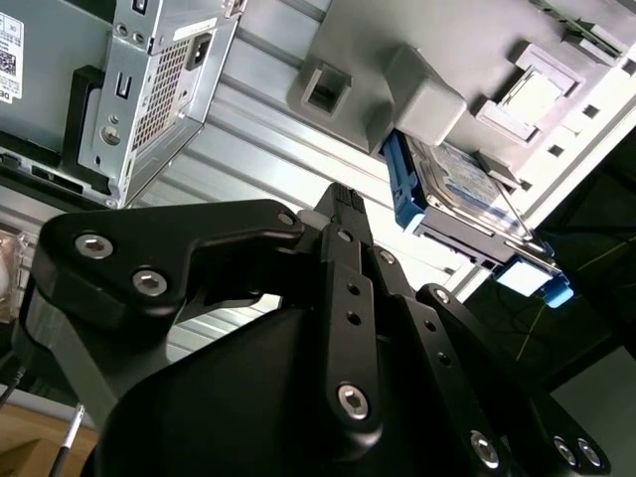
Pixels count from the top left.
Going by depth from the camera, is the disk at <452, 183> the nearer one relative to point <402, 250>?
Yes.
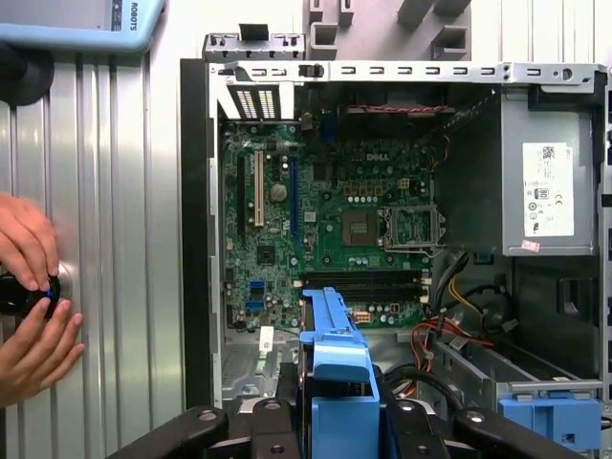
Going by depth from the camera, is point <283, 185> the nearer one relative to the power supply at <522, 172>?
No.
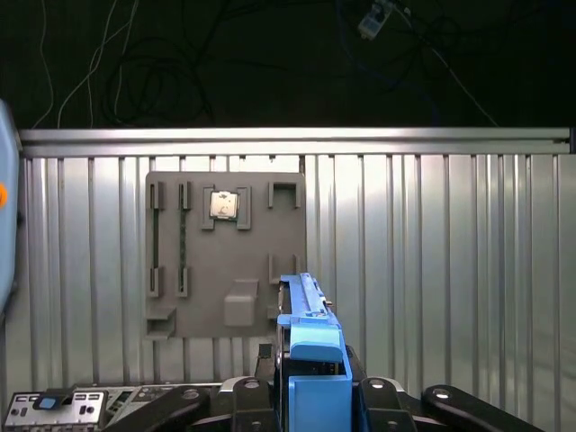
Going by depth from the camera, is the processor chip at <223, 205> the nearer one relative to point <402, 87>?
Yes.
